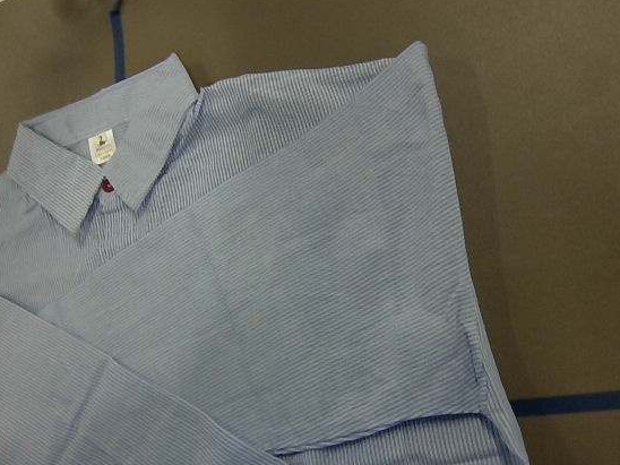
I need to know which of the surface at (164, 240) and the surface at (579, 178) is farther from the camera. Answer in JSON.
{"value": "surface at (164, 240)"}

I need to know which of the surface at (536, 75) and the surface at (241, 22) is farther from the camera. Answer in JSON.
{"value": "surface at (241, 22)"}

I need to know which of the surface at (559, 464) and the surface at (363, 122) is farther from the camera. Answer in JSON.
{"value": "surface at (363, 122)"}

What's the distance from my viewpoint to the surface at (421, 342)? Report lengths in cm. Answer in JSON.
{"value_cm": 31.4}

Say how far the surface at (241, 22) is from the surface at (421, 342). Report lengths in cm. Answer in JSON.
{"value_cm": 27.2}

